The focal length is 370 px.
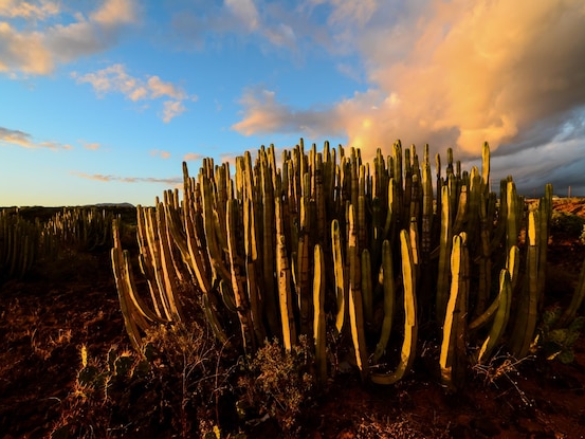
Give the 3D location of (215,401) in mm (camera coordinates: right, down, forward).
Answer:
(-652, 1542, 3111)

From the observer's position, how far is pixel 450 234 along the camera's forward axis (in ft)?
10.5

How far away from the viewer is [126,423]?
2967mm

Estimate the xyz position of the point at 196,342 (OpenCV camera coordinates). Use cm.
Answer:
(-91, 117, 350)

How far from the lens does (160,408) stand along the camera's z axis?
3090 millimetres

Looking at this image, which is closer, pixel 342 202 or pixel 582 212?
pixel 342 202

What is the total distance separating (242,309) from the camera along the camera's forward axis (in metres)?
3.46

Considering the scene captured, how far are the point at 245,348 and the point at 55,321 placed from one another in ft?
12.6

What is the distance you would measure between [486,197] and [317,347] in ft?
7.81

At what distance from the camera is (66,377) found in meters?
3.84

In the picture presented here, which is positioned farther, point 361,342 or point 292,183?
point 292,183

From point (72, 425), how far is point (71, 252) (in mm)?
7947

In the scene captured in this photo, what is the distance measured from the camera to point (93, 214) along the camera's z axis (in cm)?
1291

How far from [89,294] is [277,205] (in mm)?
5616

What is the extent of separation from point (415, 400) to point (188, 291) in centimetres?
279

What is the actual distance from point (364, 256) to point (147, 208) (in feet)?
8.92

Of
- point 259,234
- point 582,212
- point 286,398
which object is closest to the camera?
point 286,398

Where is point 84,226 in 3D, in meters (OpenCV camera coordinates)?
(-6.63, 0.24, 11.79)

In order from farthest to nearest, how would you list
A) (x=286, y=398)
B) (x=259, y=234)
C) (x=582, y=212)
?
(x=582, y=212), (x=259, y=234), (x=286, y=398)

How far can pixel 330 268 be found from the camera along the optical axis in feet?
12.4

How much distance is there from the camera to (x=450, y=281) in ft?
12.1

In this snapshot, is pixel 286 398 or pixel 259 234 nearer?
pixel 286 398

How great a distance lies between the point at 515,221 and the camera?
3.31 meters
